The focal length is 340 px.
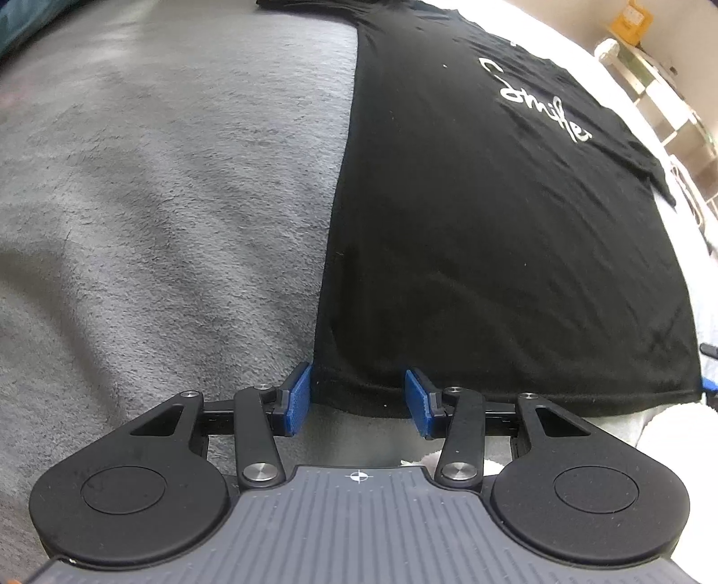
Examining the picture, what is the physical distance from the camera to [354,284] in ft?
0.56

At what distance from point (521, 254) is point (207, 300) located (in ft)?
0.65

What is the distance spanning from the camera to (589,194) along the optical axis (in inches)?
11.10

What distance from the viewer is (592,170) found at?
1.009 feet

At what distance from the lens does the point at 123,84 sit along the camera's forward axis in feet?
0.60

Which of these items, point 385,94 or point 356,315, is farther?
point 385,94

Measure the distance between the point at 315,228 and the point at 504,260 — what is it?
12.2 cm

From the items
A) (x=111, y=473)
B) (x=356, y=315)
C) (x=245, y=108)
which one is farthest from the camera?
(x=245, y=108)

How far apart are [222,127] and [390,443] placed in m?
0.21

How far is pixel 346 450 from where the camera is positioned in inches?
5.59

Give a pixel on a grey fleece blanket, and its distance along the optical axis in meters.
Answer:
[171,189], 0.165 meters

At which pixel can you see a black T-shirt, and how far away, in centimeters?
(494, 234), 20.9 centimeters

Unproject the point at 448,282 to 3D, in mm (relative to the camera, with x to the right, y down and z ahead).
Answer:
(50, 1, 186)

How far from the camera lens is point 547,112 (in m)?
0.33

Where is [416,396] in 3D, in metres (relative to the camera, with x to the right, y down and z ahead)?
(0.019, 0.040, 0.108)

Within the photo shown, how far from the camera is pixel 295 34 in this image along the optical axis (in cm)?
25.7

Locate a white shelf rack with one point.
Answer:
(651, 90)

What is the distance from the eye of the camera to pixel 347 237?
181 millimetres

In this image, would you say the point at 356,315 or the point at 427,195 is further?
the point at 427,195

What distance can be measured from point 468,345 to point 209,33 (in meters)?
0.35
